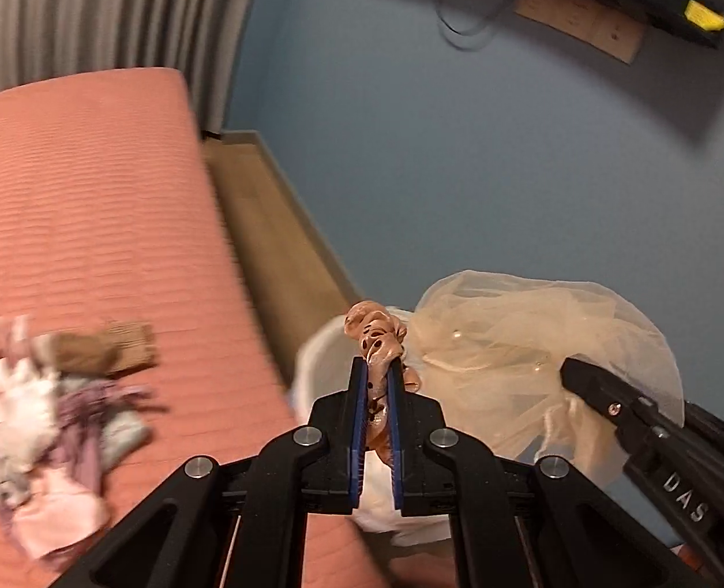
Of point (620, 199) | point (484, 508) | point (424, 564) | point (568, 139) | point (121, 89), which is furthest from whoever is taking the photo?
point (121, 89)

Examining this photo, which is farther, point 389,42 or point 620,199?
point 389,42

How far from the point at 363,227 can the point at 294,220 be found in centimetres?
41.5

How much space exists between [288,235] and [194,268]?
886mm

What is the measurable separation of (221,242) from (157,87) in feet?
2.228

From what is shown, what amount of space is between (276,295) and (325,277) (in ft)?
0.608

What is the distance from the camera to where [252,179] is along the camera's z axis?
1433mm

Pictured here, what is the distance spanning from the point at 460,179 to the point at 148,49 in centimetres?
137.0

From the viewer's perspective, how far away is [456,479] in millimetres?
70

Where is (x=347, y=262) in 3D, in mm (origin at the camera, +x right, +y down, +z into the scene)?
(-46, -99, 1129)

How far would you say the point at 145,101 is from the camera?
0.651 m

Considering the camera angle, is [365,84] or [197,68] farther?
[197,68]

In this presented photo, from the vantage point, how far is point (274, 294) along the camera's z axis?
106.5 centimetres

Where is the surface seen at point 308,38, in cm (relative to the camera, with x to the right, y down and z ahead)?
(-21.5, -95.3, 107.5)

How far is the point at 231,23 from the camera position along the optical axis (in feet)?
3.795

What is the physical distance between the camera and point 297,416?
32.5cm

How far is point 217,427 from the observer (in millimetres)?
284

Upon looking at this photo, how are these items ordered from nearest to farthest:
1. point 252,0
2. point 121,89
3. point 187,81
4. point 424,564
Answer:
point 424,564
point 121,89
point 252,0
point 187,81

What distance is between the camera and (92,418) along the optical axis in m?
0.218

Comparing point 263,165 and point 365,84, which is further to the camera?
point 263,165

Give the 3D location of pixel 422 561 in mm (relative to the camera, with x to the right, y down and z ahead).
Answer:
(68, 325, 336)

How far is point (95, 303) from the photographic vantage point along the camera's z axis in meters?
0.309

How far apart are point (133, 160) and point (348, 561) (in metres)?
0.642
